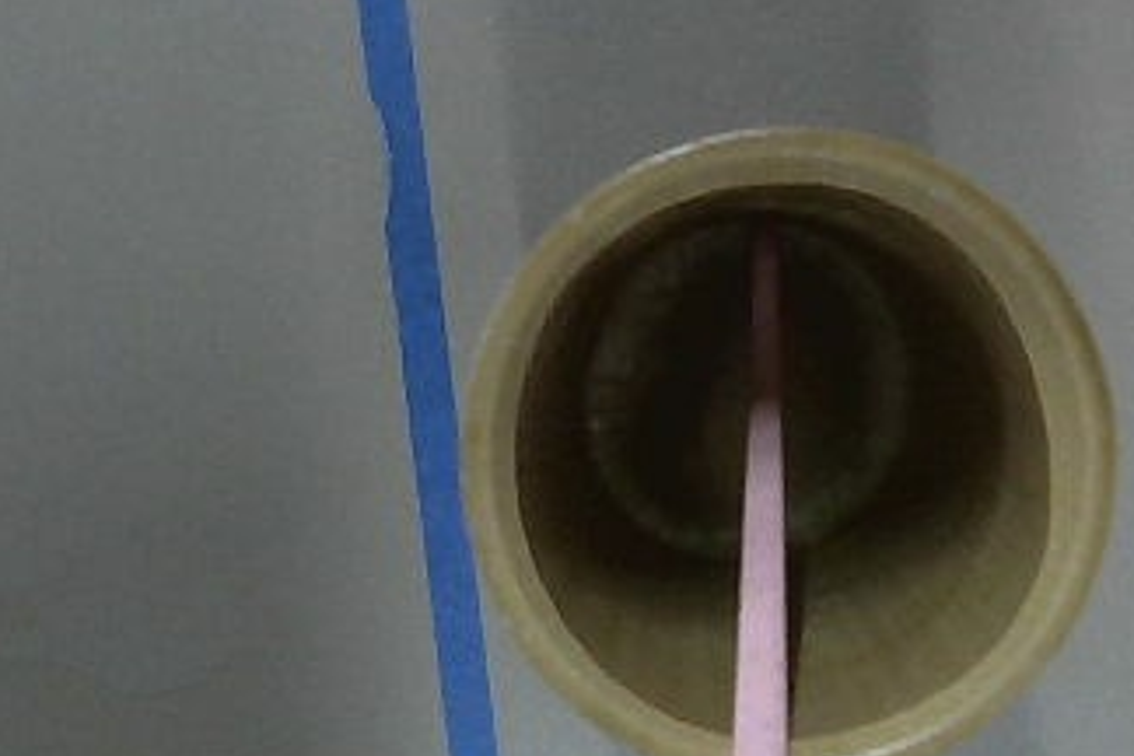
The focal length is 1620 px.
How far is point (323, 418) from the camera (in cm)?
33.4
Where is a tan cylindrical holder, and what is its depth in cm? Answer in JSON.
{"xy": [610, 393], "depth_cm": 31.6}
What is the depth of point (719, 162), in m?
0.20
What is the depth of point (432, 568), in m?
0.33
